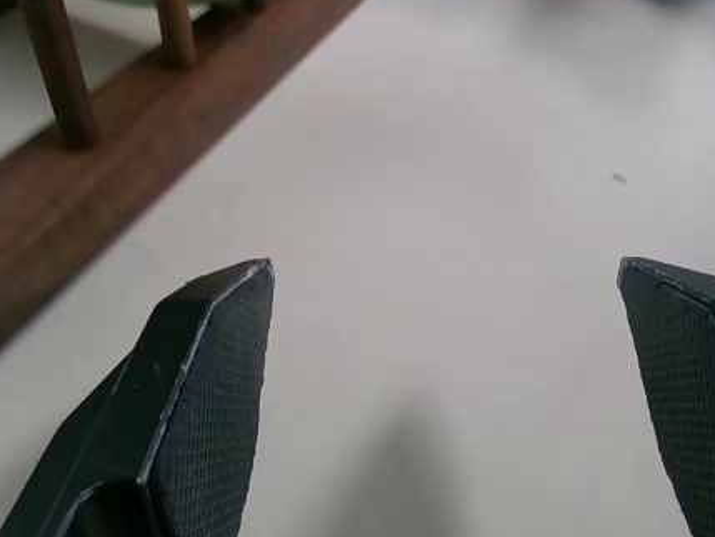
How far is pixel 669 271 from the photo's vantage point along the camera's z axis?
0.093 m

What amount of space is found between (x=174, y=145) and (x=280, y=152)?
0.031 metres

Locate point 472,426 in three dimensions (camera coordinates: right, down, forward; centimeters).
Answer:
(2.4, 3.2, 13.7)

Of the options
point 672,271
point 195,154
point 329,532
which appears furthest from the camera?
point 195,154

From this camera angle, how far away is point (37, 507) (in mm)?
60

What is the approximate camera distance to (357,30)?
0.783ft

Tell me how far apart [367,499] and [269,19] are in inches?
5.85

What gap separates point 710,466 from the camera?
0.075 meters

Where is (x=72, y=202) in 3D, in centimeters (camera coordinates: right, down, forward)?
(-6.4, -1.5, 15.0)

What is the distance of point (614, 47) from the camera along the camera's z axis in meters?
0.244

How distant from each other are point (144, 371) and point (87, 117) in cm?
10.5

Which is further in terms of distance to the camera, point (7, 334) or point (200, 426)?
point (7, 334)

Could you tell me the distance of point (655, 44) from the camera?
0.247 m

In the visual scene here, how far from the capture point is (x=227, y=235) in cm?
16.9

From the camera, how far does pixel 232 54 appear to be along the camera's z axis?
0.628 ft

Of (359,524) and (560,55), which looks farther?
(560,55)

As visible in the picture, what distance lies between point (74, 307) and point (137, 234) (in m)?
0.025

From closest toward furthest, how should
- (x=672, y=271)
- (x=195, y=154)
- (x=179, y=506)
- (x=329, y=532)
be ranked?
(x=179, y=506), (x=672, y=271), (x=329, y=532), (x=195, y=154)

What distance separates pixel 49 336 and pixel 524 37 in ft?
0.631

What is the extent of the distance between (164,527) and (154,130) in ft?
0.410

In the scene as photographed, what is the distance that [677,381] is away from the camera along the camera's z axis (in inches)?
3.32

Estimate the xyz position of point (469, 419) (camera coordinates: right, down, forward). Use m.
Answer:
(0.023, 0.031, 0.138)
